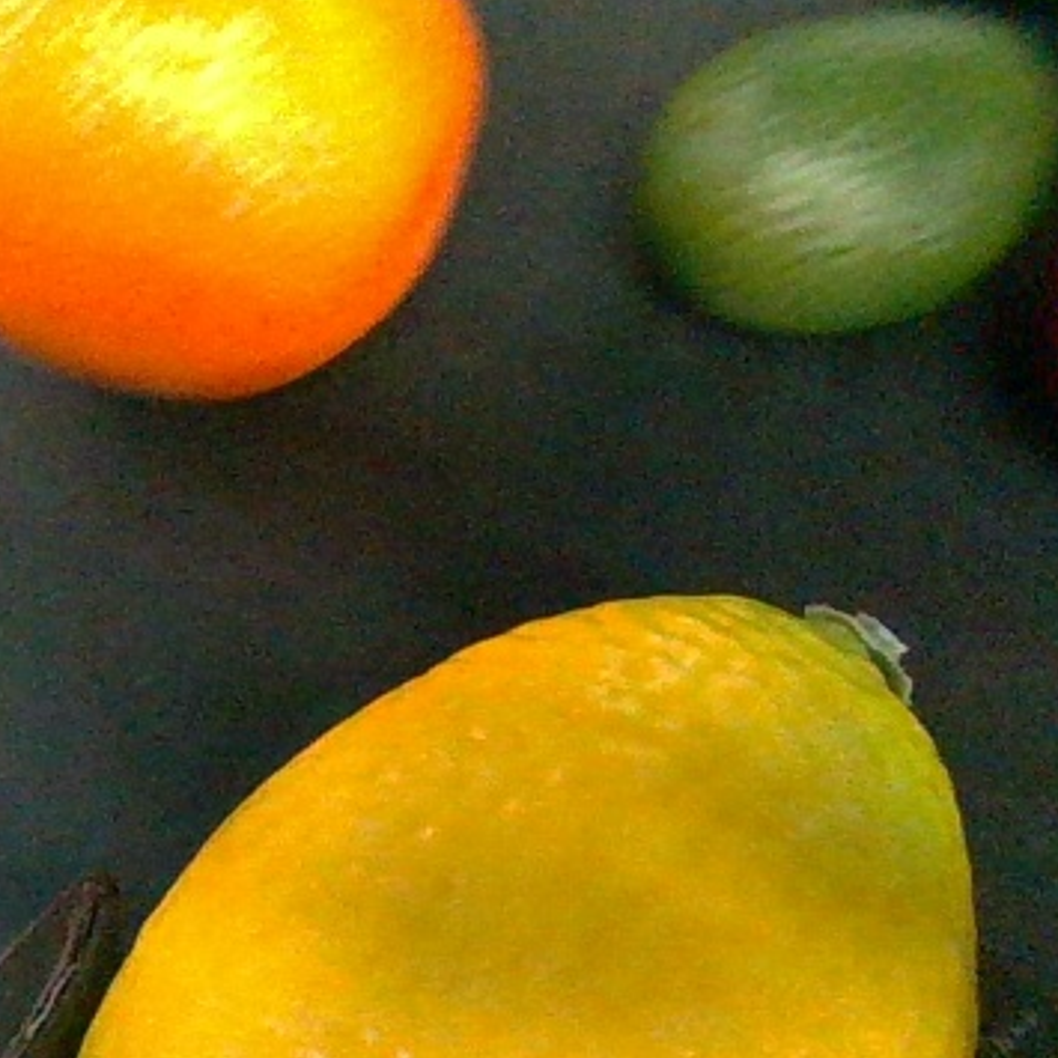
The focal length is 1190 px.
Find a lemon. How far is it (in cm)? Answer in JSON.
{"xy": [549, 1020], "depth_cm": 6.7}
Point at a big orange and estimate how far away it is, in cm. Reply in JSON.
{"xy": [192, 129], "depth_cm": 14.5}
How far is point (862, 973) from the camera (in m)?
0.07
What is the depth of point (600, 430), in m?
0.22
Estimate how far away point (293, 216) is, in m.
0.15
